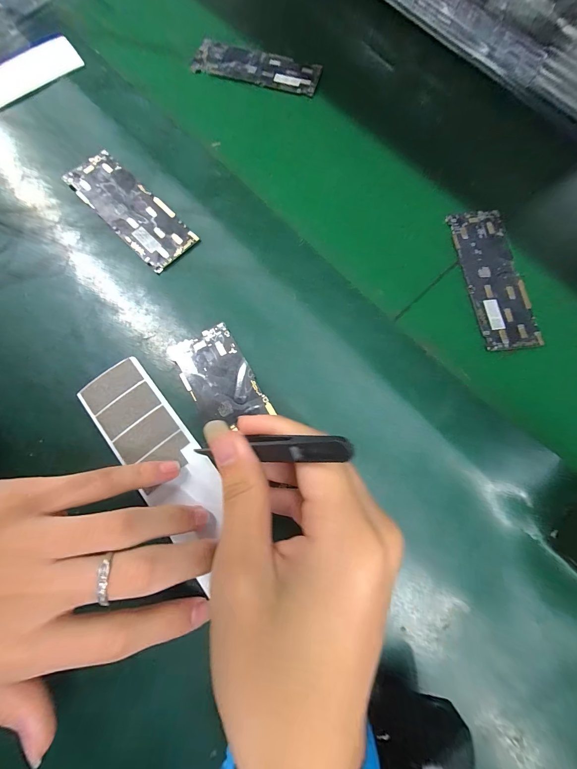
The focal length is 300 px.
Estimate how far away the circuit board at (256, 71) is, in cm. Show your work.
Endpoints: (194, 55), (319, 81)
Physical size ≈ 12.9 cm
Size in pixels = √((319 − 194)² + (81 − 55)²) = 128 px
Distance from the camera = focal length × physical size ÷ size in pixels = 300 × 12.9 ÷ 128 = 30.2 cm
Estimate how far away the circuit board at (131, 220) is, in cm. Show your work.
Endpoints: (83, 162), (180, 257)
Physical size ≈ 11.1 cm
Size in pixels = √((180 − 83)² + (257 − 162)²) = 136 px
Distance from the camera = focal length × physical size ÷ size in pixels = 300 × 11.1 ÷ 136 = 24.5 cm
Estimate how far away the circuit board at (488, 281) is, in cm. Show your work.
Endpoints: (469, 213), (516, 349)
Physical size ≈ 11.5 cm
Size in pixels = √((516 − 469)² + (349 − 213)²) = 144 px
Distance from the camera = focal length × physical size ÷ size in pixels = 300 × 11.5 ÷ 144 = 24.0 cm
